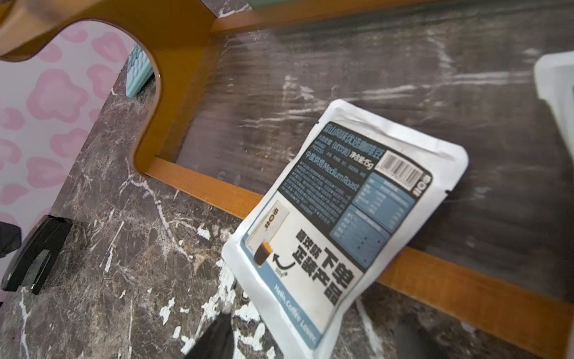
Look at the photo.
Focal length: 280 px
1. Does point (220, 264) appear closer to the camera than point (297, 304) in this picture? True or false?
false
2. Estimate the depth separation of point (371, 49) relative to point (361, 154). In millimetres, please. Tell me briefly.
Roughly 57mm.
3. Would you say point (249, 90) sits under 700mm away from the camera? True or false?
true
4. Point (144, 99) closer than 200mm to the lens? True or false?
false
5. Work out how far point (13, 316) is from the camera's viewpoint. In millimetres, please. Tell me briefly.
Around 467mm.
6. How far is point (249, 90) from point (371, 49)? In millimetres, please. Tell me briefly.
132mm
